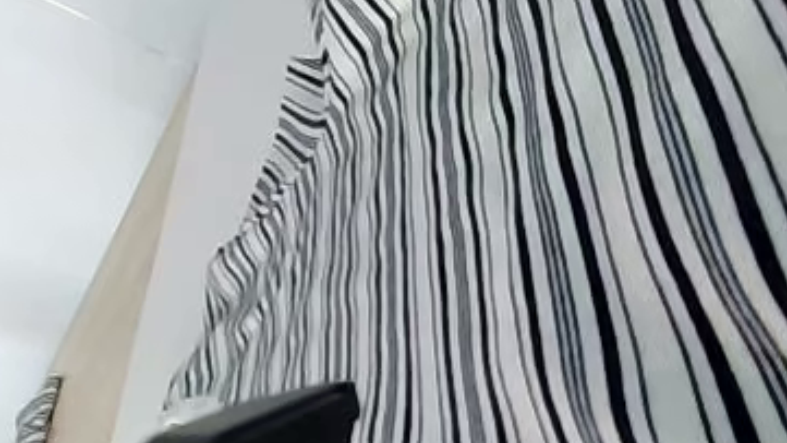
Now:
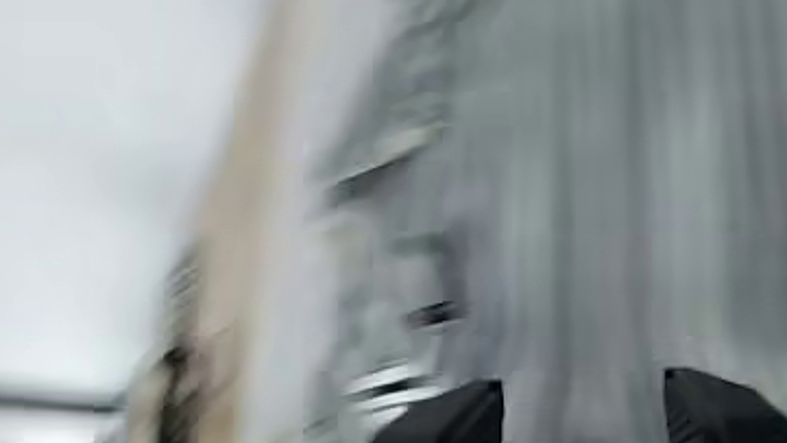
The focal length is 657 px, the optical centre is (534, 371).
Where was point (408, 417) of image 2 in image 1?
on the gripper
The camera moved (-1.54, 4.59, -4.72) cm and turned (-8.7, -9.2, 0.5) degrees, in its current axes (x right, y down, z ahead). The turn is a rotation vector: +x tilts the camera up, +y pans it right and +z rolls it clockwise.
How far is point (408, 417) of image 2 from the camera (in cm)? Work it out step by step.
In image 1: it moves with the camera, so can't triangulate
Depth by eye ~ 7.7 cm
